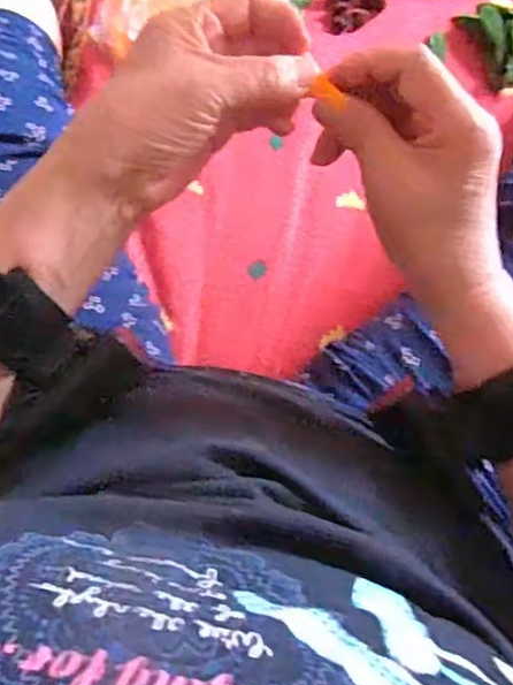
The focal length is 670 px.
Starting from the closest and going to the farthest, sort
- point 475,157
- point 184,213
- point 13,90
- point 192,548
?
1. point 192,548
2. point 475,157
3. point 13,90
4. point 184,213

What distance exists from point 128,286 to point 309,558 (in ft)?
0.995

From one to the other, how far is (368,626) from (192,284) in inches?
16.18

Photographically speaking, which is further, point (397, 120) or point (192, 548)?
point (397, 120)

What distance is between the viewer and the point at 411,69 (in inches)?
11.41

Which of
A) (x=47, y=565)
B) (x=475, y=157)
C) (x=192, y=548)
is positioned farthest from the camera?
(x=475, y=157)

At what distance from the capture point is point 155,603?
0.677ft

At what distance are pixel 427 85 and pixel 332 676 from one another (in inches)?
9.10

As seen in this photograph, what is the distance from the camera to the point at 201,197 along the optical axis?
0.643m

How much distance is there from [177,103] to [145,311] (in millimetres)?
258

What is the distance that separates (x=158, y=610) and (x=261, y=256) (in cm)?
44.6

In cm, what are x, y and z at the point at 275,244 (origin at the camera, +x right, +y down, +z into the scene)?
(1.7, -9.4, 62.4)

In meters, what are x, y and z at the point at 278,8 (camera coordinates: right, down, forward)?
(0.010, -0.156, 0.299)

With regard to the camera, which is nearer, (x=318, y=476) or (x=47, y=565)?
(x=47, y=565)

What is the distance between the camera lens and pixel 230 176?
26.02 inches

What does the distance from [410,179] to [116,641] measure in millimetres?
224

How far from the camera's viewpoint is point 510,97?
0.708 metres

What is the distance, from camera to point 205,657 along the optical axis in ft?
0.635

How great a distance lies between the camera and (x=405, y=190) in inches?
12.10

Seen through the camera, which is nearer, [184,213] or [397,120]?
[397,120]

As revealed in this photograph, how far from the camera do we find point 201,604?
216mm

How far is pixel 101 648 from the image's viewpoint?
0.185m

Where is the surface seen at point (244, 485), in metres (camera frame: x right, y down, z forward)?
(-0.006, 0.062, 0.303)
